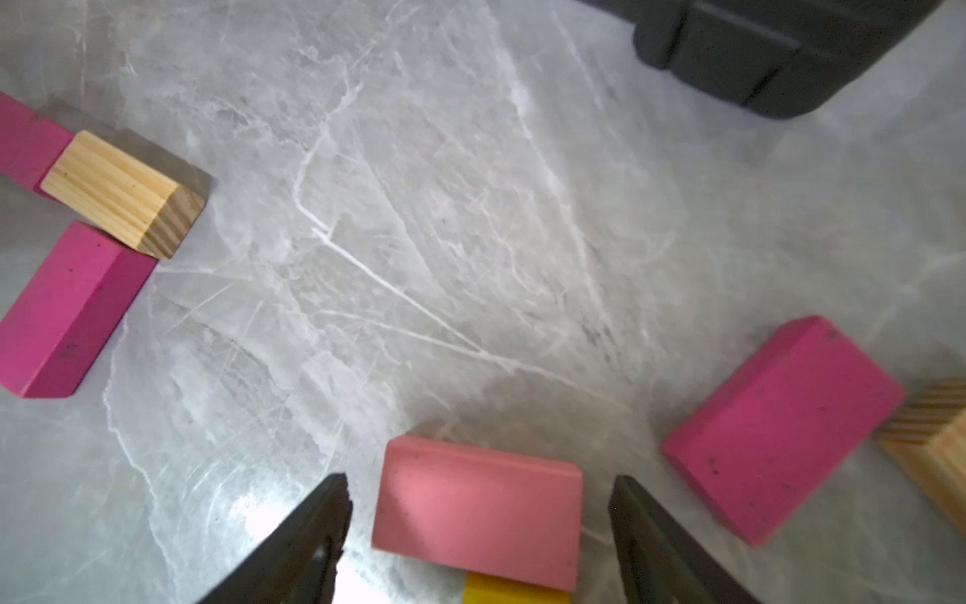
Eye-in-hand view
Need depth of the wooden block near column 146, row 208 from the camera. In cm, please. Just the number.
13.4
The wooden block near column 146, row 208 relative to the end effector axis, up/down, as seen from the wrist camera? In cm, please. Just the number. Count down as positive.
-5.8
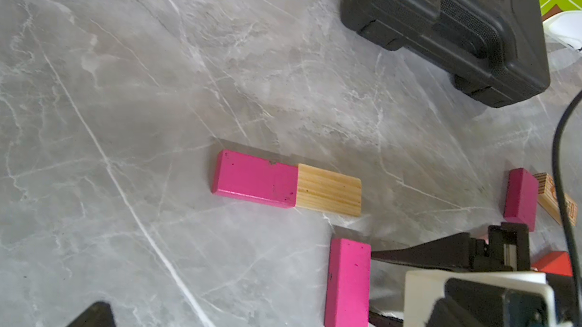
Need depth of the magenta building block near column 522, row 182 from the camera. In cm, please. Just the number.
35.6
